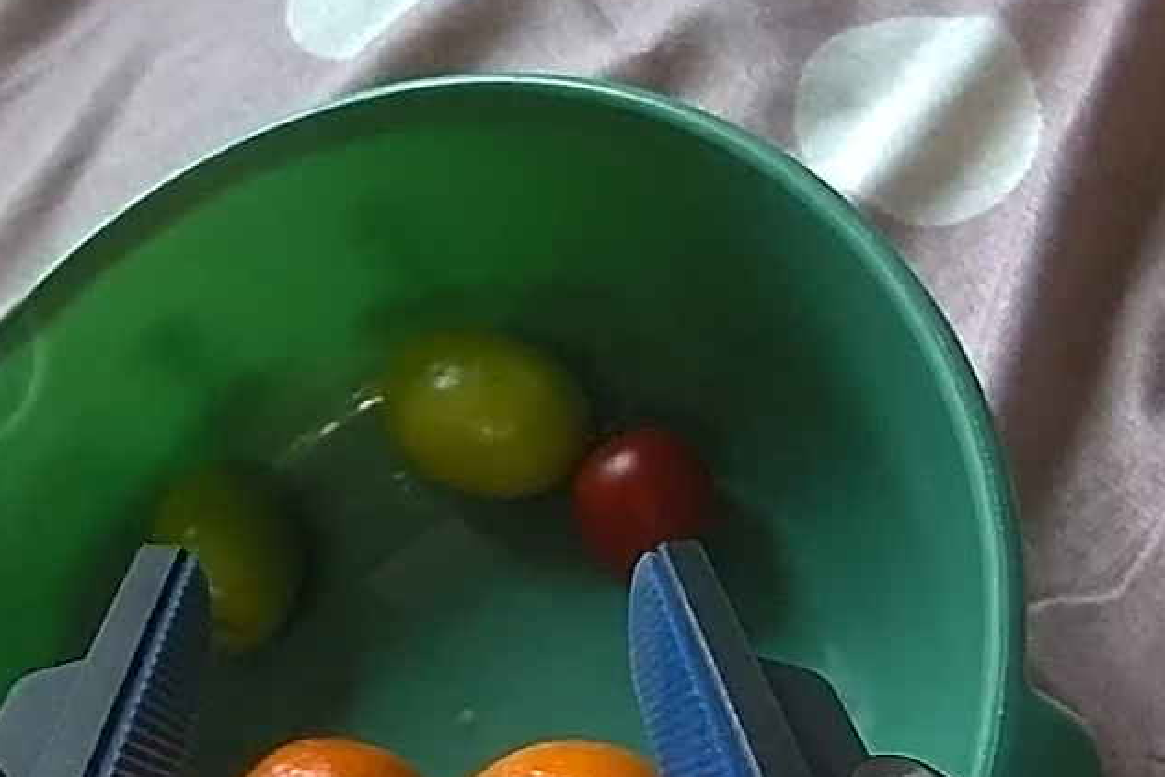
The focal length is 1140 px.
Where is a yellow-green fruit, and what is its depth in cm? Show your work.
Location: (481, 409)
Edges: (385, 415), (586, 415)
Span in pixels = 586 - 385 = 201 px
Physical span ~ 4.2 cm
Distance = focal length * physical span / span in pixels = 1140 * 4.2 / 201 = 23.8 cm
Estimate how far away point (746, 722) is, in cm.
8.4
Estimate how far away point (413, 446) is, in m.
0.232
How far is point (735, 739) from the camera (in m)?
0.083
